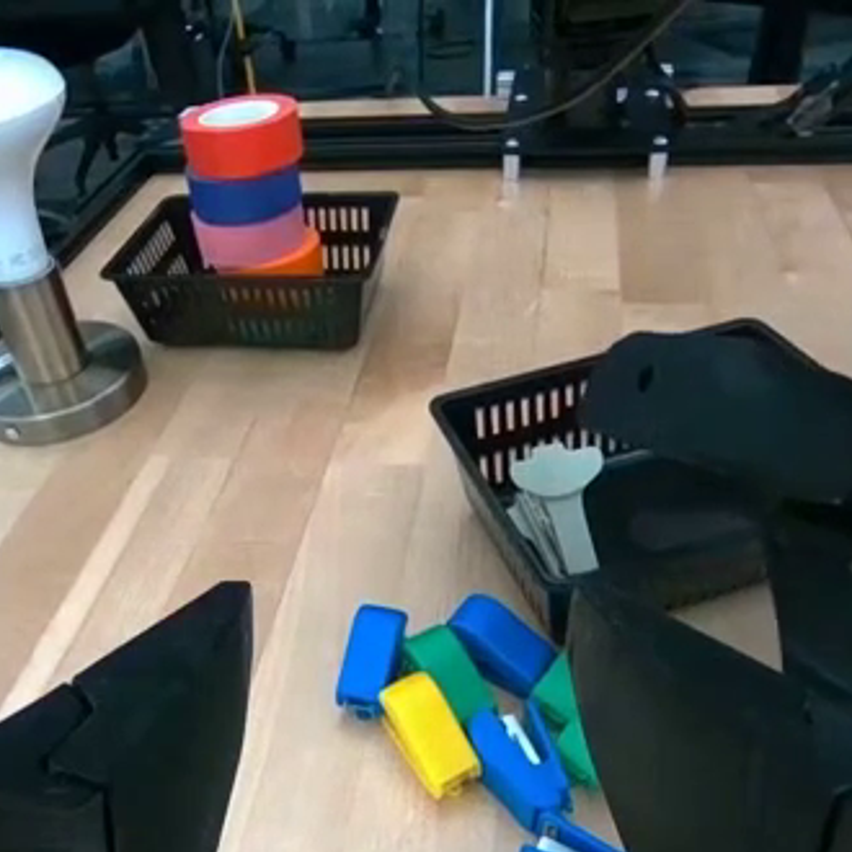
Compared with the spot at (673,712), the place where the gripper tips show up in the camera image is higher.
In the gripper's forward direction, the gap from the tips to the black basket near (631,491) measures 25.6 cm.
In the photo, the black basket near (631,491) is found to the right of the gripper.
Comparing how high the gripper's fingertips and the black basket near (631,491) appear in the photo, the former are lower.
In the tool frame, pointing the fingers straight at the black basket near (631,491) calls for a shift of 12.5 cm right and 8.0 cm down.
